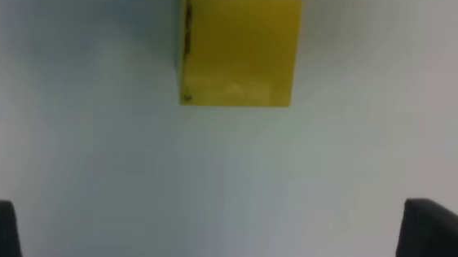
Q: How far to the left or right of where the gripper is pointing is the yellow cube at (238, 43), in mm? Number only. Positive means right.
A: +9
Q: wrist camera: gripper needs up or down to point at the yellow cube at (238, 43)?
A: up
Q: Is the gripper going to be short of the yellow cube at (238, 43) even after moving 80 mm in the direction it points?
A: no
